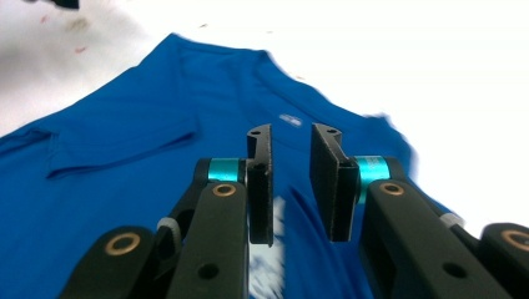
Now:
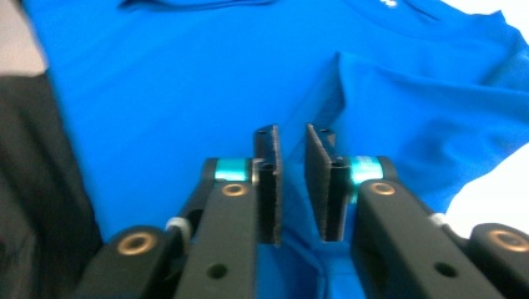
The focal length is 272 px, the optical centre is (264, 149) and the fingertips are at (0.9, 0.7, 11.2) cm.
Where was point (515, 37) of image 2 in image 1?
[399, 142]
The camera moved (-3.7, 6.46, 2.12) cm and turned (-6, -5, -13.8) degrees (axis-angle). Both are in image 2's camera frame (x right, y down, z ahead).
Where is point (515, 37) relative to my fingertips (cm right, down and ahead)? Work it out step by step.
Same point in image 1: (399, 142)
Lens distortion: small
Corrected for the turn = (399, 142) rotated by (6, 5, 13.8) degrees = (431, 150)
Parallax in y = 150 - 37 = 113 px
Pixels from centre = 150 - 149 = 1 px
Depth = (focal length * move down - pixels from centre * move ahead) / parallax = (272 * 6.46 - 1 * 2.12) / 113 = (1757.12 - 2.12) / 113 = 1755 / 113 = 15.5 cm
Right of the camera = (x - centre x) * depth / focal length = (515 - 264) * 15.5 / 272 = 14.3 cm
Down from the camera = (y - centre y) * depth / focal length = (37 - 149) * 15.5 / 272 = -6.4 cm
From the fingertips = (right, down, depth) - fingertips = (14.3, -6.4, 15.5) - (0.9, 0.7, 11.2) = (13.4, -7.1, 4.3) cm
Would closing now pinch that exact spot? no
